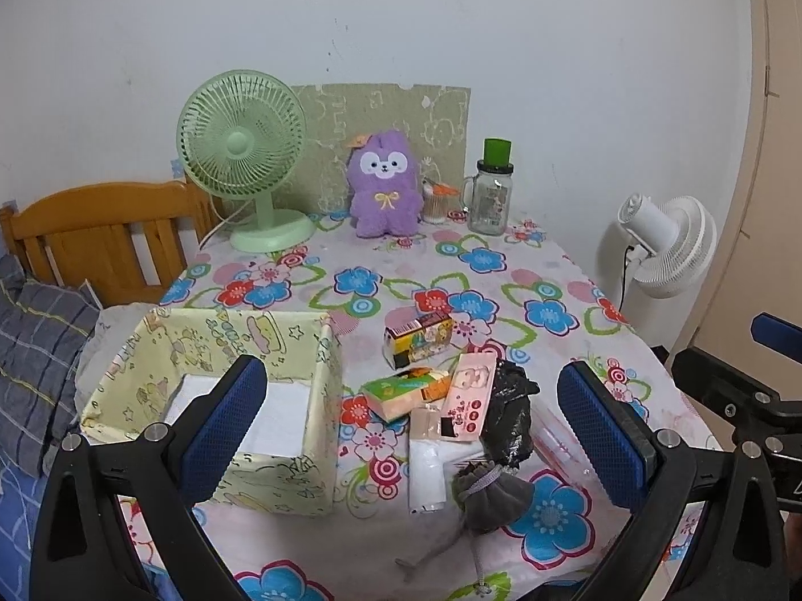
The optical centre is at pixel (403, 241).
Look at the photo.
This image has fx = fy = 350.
- Determine the 3D coordinates of the purple plush toy in the camera frame, defined as x right, y down, z forward, and express them in cm.
= (-5.1, -16.2, 65.1)
- With the camera at the origin and axes x right, y down, z forward, what are the coordinates of the pink packet in cm?
= (4.8, 13.1, 28.3)
